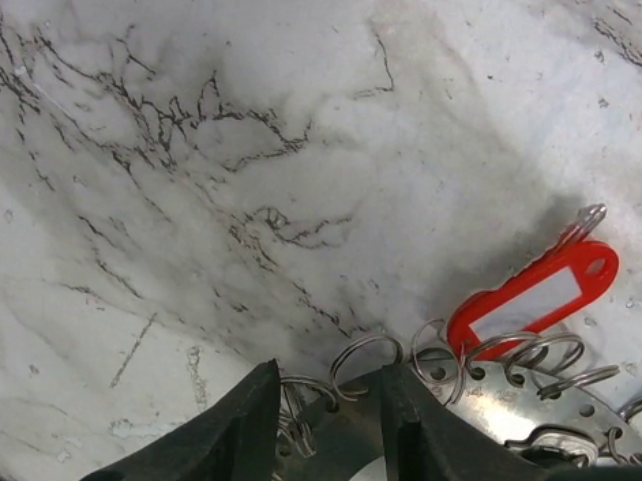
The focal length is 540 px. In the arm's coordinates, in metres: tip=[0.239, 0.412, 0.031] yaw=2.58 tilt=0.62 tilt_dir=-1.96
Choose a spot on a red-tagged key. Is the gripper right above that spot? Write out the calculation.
Red-tagged key: at (535, 297)
Where the gripper would land: (336, 355)
Gap right in the picture ≈ 0.057 m
Gap up in the picture ≈ 0.019 m
Picture right, in the arm's axes = (cos(yaw), sin(yaw)) = (cos(2.58), sin(2.58)) = (-0.846, 0.533)
Picture up, in the arm's axes = (-sin(yaw), cos(yaw)) = (-0.533, -0.846)
Move = gap right × picture right + gap up × picture up = 0.057 × (-0.846, 0.533) + 0.019 × (-0.533, -0.846) = (-0.058, 0.014) m
Goal = tip + move = (0.239, 0.412) + (-0.058, 0.014) = (0.181, 0.426) m
Distance to move = √((-0.058)² + 0.014²) = 0.060 m
Lined up (within 0.02 m)? 0.060 ≥ 0.02, so no
